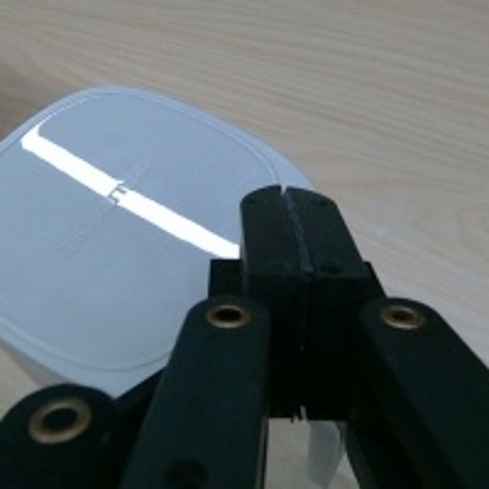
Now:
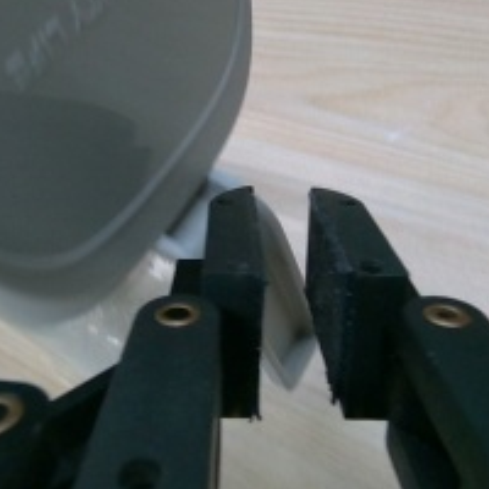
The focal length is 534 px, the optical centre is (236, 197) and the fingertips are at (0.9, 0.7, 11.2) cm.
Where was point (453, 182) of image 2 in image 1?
[430, 284]
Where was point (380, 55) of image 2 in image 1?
[371, 147]
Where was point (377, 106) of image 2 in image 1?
[367, 199]
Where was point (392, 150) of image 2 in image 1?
[378, 245]
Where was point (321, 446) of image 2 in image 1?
out of view
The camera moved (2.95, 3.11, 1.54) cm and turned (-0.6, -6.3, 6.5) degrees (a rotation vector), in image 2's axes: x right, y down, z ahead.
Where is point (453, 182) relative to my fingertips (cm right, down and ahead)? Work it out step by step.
In image 1: (430, 284)
Lens distortion: small
With the camera's turn undone = (430, 284) rotated by (0.6, 6.3, -6.5) degrees = (508, 255)
Shift in y = 255 − 182 = 73 px
Pixels from centre = 255 − 197 = 58 px
Depth = (focal length × move down − pixels from centre × move ahead) ÷ shift = (534 × 3.11 − 58 × 1.54) ÷ 73 = (1660.74 − 89.32) ÷ 73 = 1571.42 ÷ 73 = 21.5 cm
Right of the camera = (x − centre x) × depth ÷ focal length = (453 − 236) × 21.5 ÷ 534 = 8.7 cm
Down from the camera = (y − centre y) × depth ÷ focal length = (182 − 197) × 21.5 ÷ 534 = -0.6 cm
Offset = (right, down, depth) − fingertips = (8.7, -0.6, 21.5) − (0.9, 0.7, 11.2) = (7.8, -1.3, 10.3) cm
Would the fingertips close on that exact spot? no
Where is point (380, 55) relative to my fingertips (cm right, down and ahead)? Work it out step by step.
In image 1: (371, 147)
Lens distortion: small
With the camera's turn undone = (371, 147) rotated by (0.6, 6.3, -6.5) degrees = (428, 121)
Shift in y = 121 − 55 = 66 px
Pixels from centre = 121 − 197 = -76 px
Depth = (focal length × move down − pixels from centre × move ahead) ÷ shift = (534 × 3.11 − (-76) × 1.54) ÷ 66 = (1660.74 − (-117.04)) ÷ 66 = 1777.78 ÷ 66 = 26.9 cm
Right of the camera = (x − centre x) × depth ÷ focal length = (380 − 236) × 26.9 ÷ 534 = 7.3 cm
Down from the camera = (y − centre y) × depth ÷ focal length = (55 − 197) × 26.9 ÷ 534 = -7.2 cm
Offset = (right, down, depth) − fingertips = (7.3, -7.2, 26.9) − (0.9, 0.7, 11.2) = (6.4, -7.9, 15.7) cm
Would the fingertips close on that exact spot? no
